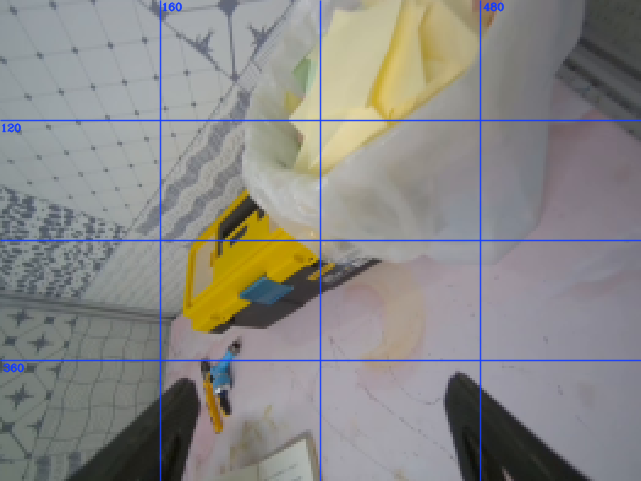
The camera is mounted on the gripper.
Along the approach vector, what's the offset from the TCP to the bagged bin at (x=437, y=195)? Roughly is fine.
Approx. 10 centimeters.

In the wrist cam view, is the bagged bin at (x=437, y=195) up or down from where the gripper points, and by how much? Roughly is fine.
It's 3 centimeters up.

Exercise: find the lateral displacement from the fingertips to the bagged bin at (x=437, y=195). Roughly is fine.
7 centimeters to the right to line up with the bagged bin at (x=437, y=195).

